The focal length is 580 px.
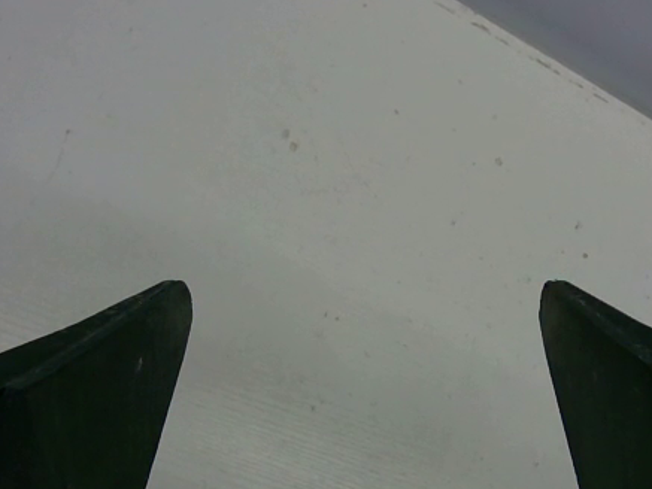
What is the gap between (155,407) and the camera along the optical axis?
0.447 ft

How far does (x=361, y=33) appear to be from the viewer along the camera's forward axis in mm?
487

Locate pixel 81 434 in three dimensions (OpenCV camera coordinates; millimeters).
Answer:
(-42, 32, 105)

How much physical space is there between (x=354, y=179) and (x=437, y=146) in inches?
3.39

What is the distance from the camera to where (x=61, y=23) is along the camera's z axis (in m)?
0.400

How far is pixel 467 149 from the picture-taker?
1.561 feet

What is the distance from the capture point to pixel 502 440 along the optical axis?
384mm

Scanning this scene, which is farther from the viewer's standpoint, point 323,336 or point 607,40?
point 607,40

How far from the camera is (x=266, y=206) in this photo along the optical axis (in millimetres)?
396

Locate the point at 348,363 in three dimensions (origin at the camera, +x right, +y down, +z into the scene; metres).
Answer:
(0.015, 0.075, 0.373)

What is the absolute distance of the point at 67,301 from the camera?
33.6cm

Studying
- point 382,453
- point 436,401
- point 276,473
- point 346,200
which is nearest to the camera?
point 276,473

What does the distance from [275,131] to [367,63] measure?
113 mm

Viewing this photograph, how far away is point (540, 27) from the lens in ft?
1.873

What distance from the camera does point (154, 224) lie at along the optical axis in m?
0.368

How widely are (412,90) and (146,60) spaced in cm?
20.8

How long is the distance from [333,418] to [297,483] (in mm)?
42

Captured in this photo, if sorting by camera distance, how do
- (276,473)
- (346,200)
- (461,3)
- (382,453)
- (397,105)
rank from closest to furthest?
(276,473) → (382,453) → (346,200) → (397,105) → (461,3)

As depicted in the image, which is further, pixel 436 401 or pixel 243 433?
pixel 436 401

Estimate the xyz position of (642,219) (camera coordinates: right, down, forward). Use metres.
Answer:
(0.295, -0.023, 0.512)

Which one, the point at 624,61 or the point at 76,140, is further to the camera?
the point at 624,61

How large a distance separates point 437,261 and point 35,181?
0.265m

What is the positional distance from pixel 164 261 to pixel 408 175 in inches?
7.54
